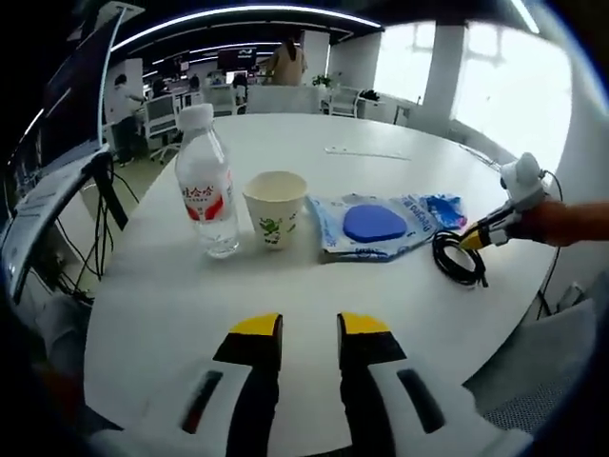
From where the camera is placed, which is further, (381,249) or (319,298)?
(381,249)

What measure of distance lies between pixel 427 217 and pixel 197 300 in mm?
361

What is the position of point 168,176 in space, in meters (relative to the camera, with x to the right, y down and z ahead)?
(-0.336, -0.120, 0.380)

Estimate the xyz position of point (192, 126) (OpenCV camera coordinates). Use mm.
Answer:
(-103, -88, 138)

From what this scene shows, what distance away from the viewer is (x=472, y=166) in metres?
0.781

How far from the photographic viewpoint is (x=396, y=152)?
2.053 feet

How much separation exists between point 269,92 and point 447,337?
1266mm

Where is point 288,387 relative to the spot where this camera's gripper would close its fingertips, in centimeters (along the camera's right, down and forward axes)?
(-1.6, 9.1, 1.0)

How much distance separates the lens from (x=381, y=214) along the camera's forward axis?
313 mm

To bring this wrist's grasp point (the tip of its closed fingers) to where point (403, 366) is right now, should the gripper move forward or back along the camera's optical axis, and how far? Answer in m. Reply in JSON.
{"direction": "back", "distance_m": 0.064}

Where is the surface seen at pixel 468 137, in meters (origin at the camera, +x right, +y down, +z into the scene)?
(2.125, -1.200, 1.868)

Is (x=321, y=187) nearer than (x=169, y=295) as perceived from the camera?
No

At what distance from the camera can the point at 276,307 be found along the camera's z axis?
7.75 inches

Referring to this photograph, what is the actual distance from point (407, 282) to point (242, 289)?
0.668 ft

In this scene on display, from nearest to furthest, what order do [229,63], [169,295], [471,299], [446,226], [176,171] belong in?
[176,171] → [169,295] → [471,299] → [446,226] → [229,63]

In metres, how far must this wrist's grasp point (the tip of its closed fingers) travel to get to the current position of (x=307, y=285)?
0.098

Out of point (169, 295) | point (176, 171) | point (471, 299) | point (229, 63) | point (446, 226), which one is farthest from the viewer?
point (229, 63)

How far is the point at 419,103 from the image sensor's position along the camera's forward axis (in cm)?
247.0

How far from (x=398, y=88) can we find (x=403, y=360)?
14.403ft

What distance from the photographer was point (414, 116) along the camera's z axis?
4.753 feet

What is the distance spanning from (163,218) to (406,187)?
511 mm

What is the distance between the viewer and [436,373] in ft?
0.456

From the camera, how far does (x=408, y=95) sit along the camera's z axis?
2.824 m

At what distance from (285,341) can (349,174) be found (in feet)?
1.218

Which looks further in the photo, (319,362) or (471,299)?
(471,299)

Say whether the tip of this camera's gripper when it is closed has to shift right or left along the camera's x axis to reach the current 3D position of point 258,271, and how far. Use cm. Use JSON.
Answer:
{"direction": "left", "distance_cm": 5.9}

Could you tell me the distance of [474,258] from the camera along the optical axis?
0.851 ft
